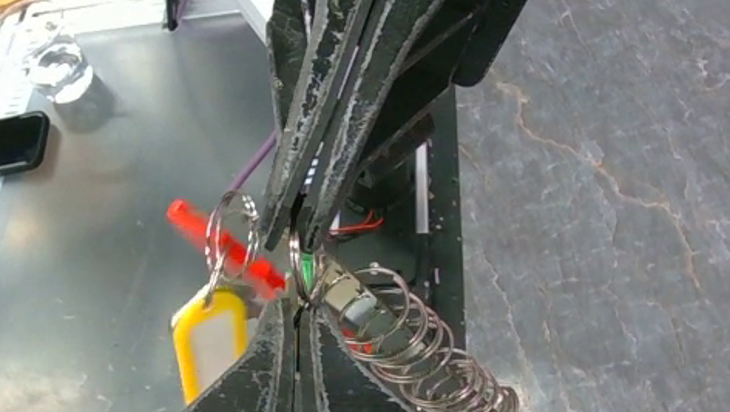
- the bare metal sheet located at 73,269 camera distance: 64 cm
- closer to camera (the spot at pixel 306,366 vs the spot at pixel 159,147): the spot at pixel 306,366
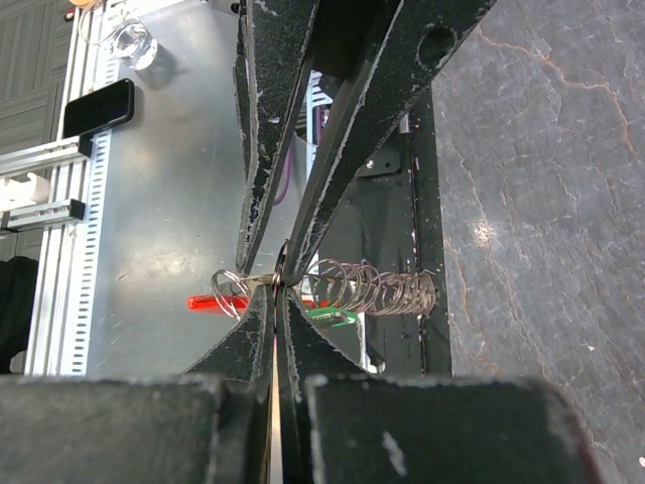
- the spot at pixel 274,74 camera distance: 10 cm
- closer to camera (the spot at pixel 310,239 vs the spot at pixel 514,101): the spot at pixel 310,239
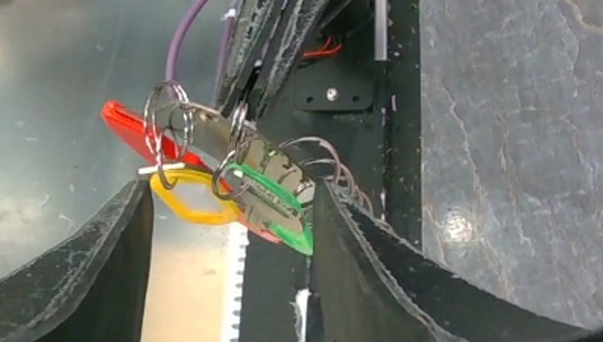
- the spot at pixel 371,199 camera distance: 55 cm
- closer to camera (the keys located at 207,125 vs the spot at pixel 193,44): the keys located at 207,125
